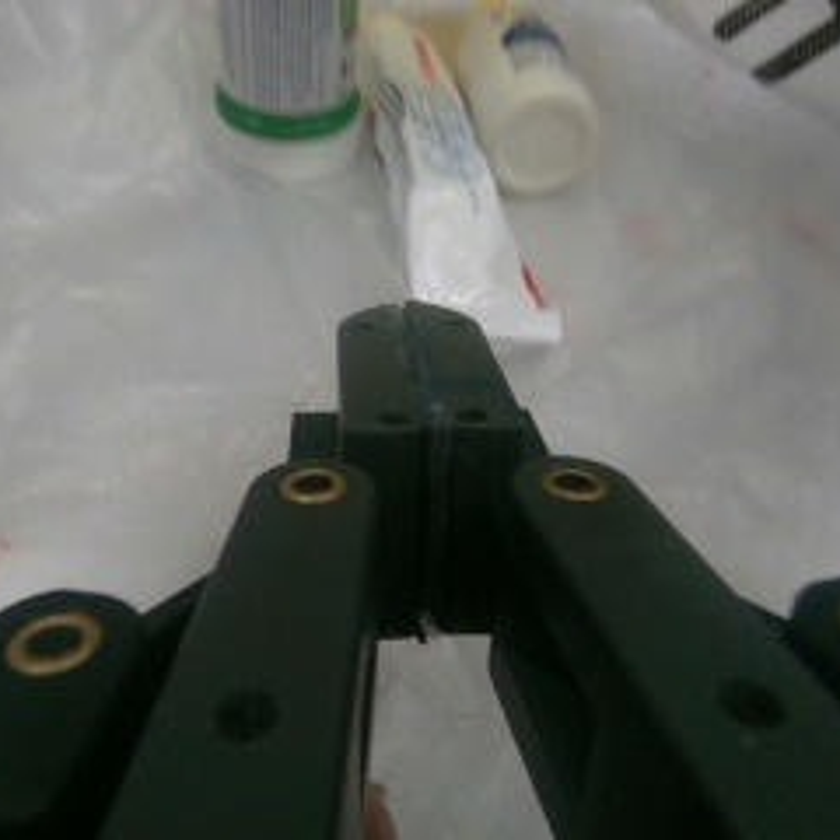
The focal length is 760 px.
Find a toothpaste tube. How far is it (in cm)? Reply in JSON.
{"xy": [456, 211], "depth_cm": 18.1}
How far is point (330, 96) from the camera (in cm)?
19.2
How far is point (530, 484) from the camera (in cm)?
8.0
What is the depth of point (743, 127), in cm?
23.6
